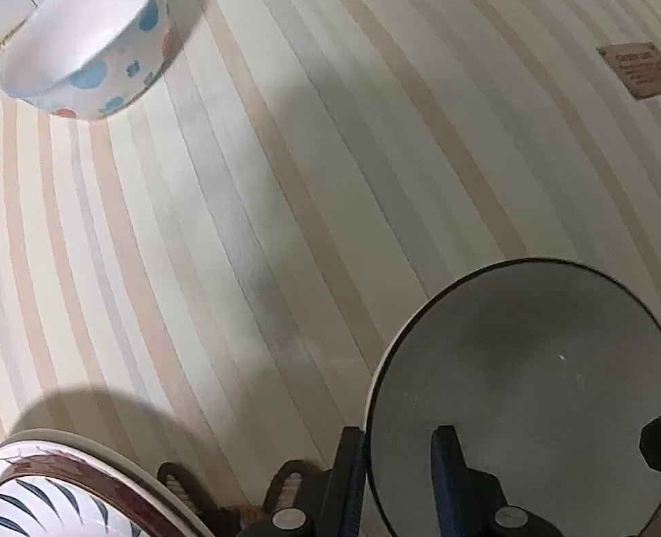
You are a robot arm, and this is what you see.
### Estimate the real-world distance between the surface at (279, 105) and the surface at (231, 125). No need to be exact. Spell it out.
twenty-nine millimetres

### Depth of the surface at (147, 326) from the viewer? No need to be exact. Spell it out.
two hundred one millimetres

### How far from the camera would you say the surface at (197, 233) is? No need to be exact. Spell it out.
two hundred nine millimetres

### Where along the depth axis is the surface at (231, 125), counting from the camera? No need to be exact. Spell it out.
two hundred twenty-two millimetres

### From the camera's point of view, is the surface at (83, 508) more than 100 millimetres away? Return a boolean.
true

